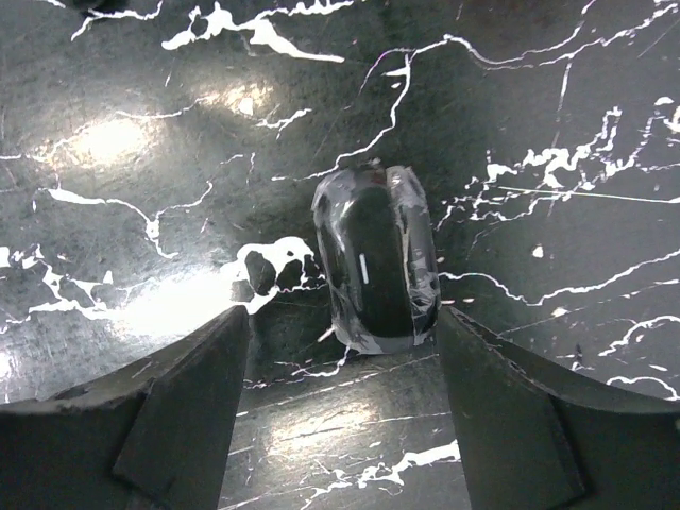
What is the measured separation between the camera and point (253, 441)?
0.554 feet

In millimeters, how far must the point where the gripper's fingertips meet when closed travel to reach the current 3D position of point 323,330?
19

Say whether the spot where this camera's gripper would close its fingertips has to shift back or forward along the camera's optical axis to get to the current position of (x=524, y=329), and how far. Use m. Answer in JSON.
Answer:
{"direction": "forward", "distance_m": 0.020}

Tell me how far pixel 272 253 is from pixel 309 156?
0.128 feet

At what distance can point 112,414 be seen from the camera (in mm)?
63

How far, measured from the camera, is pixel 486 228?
0.163m

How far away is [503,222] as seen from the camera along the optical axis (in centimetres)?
16.3

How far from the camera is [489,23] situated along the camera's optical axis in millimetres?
153

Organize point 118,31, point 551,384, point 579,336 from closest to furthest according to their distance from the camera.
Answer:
point 551,384
point 118,31
point 579,336

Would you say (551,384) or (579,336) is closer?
(551,384)

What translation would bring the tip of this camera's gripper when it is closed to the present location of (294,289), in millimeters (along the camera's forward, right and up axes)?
(13, -17, 8)

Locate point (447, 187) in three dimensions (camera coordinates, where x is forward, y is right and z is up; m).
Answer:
(0.160, 0.040, 0.028)

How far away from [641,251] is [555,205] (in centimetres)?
4.2

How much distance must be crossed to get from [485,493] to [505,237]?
0.319 feet

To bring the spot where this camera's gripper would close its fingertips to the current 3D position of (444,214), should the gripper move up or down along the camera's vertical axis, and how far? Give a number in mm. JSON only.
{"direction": "up", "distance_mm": 37}

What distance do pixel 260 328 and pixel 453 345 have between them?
0.248 ft

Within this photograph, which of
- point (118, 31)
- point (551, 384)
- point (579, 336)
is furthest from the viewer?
point (579, 336)

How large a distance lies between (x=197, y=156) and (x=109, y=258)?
0.051 meters

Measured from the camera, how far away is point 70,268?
15.6cm

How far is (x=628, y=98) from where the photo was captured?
160 mm

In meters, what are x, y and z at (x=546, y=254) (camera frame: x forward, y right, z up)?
(0.166, 0.081, 0.002)

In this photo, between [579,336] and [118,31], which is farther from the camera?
[579,336]

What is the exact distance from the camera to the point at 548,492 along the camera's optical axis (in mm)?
69

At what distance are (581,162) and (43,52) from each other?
204 mm

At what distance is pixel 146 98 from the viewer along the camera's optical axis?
15.0cm

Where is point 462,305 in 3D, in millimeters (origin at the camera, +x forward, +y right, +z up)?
(167, 47, -18)
